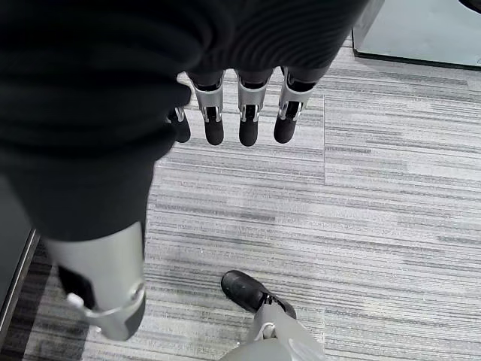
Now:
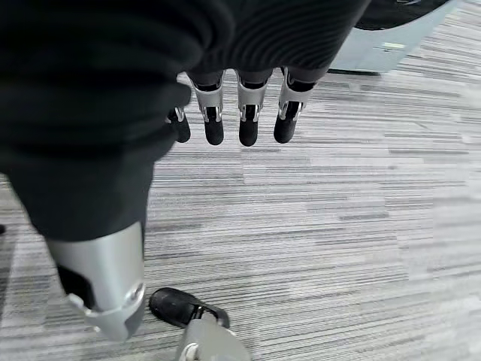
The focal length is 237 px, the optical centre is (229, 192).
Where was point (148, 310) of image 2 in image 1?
[219, 287]
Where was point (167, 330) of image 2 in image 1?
[234, 310]
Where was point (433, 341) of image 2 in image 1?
out of view
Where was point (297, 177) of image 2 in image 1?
[390, 183]
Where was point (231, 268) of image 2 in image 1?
[302, 267]
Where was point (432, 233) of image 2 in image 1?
out of view
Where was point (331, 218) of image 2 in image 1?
[427, 236]
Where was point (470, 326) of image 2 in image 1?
out of view
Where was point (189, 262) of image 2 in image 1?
[259, 252]
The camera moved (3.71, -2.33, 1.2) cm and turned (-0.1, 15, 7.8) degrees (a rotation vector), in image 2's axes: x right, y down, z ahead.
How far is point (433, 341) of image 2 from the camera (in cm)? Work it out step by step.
Same point in image 1: out of view, so can't triangulate
Depth ≈ 61.0 cm
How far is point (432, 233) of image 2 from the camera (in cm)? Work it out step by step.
Same point in image 1: out of view, so can't triangulate
Depth ≈ 71.9 cm
